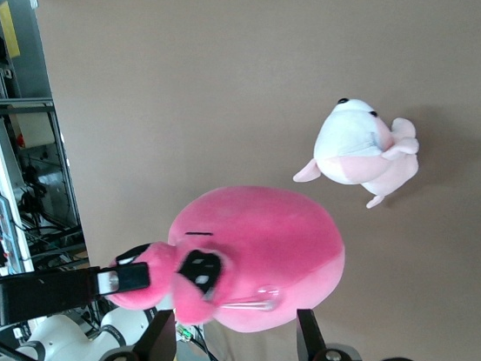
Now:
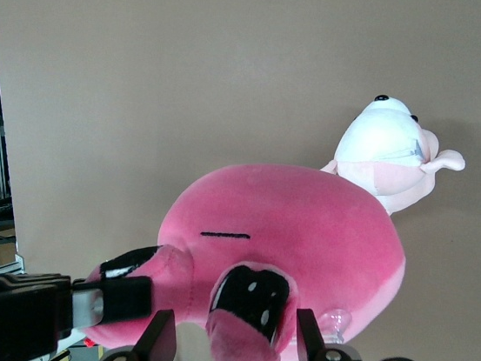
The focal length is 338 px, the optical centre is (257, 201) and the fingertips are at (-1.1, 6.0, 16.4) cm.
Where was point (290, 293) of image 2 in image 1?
[224, 268]
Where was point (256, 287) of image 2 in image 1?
[202, 262]
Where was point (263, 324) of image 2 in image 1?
[202, 283]
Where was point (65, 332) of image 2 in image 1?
[96, 295]
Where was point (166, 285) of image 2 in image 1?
[157, 267]
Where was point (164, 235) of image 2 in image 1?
[170, 235]
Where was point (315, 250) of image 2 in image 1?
[254, 243]
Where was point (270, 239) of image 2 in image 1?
[225, 236]
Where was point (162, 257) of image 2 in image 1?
[153, 249]
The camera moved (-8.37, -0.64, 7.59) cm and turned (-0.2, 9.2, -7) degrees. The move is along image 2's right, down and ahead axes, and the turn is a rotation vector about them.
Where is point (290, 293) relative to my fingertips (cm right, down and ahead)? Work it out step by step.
In image 1: (224, 268)
Lens distortion: small
Corrected for the turn = (224, 268) rotated by (0.2, -9.2, 7) degrees = (160, 261)
Shift in x = 160 - 290 = -130 px
Pixels from centre = 160 - 257 = -97 px
Depth = (focal length × move right - pixels from centre × move ahead) / shift = (338 × (-8.37) - (-97) × 7.59) / (-130) = (-2829.06 - (-736.23)) / (-130) = -2092.83 / (-130) = 16.1 cm
Right of the camera = (x - centre x) × depth / focal length = (290 - 257) × 16.1 / 338 = 1.6 cm
Down from the camera = (y - centre y) × depth / focal length = (293 - 201) × 16.1 / 338 = 4.4 cm
Offset = (right, down, depth) - fingertips = (1.6, 4.4, 16.1) - (-1.1, 6.0, 16.4) = (2.7, -1.6, -0.3) cm
Between the fingers? maybe
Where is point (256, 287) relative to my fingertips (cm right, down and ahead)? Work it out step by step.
In image 1: (202, 262)
Lens distortion: small
Corrected for the turn = (202, 262) rotated by (0.2, -9.2, 7) degrees = (137, 252)
Shift in x = 137 - 256 = -119 px
Pixels from centre = 137 - 257 = -120 px
Depth = (focal length × move right - pixels from centre × move ahead) / shift = (338 × (-8.37) - (-120) × 7.59) / (-119) = (-2829.06 - (-910.8)) / (-119) = -1918.26 / (-119) = 16.1 cm
Right of the camera = (x - centre x) × depth / focal length = (256 - 257) × 16.1 / 338 = 0.0 cm
Down from the camera = (y - centre y) × depth / focal length = (287 - 201) × 16.1 / 338 = 4.1 cm
Offset = (right, down, depth) - fingertips = (0.0, 4.1, 16.1) - (-1.1, 6.0, 16.4) = (1.1, -1.9, -0.3) cm
Between the fingers? no
